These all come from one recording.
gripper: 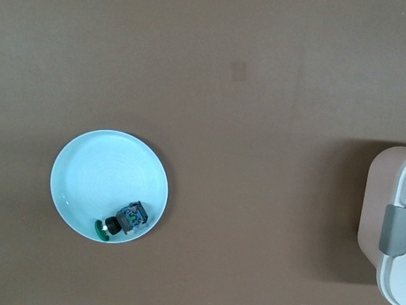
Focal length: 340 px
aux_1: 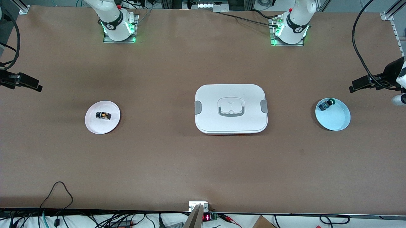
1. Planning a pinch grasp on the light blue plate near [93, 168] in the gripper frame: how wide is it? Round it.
19 cm
